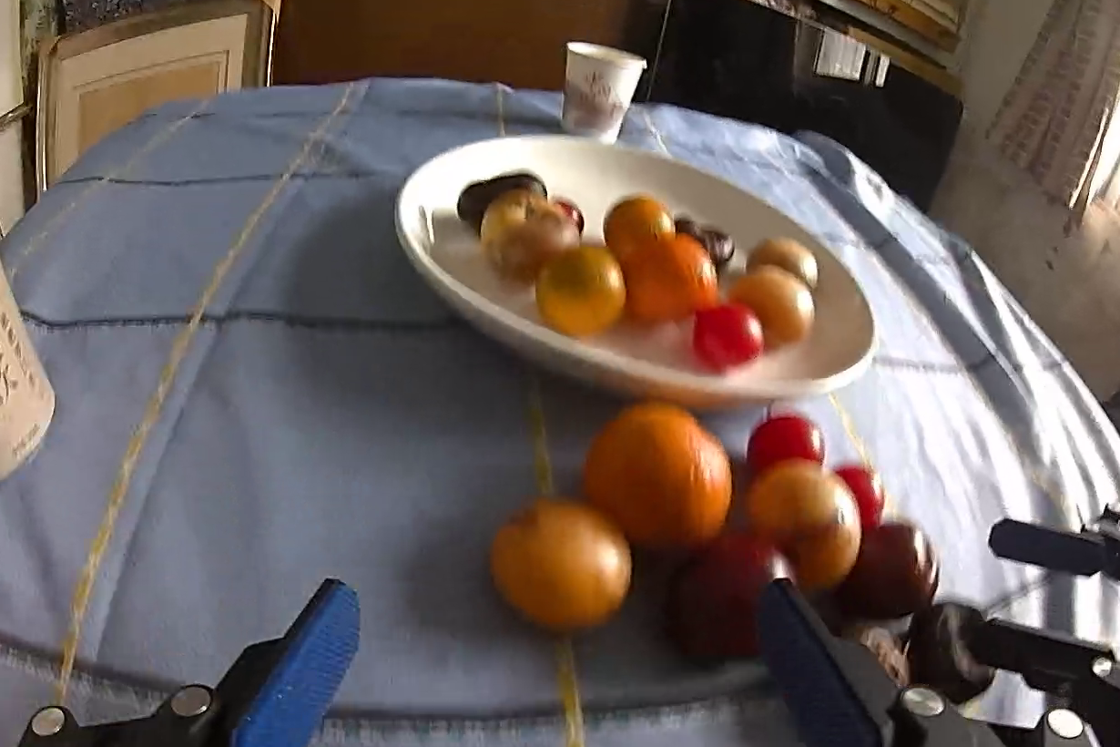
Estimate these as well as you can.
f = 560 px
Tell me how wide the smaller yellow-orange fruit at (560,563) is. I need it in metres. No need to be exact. 0.04 m
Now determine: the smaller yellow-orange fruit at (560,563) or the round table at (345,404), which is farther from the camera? the round table
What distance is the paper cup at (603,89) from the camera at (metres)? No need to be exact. 0.42 m
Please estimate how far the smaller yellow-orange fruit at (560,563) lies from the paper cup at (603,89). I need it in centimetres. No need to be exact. 43 cm
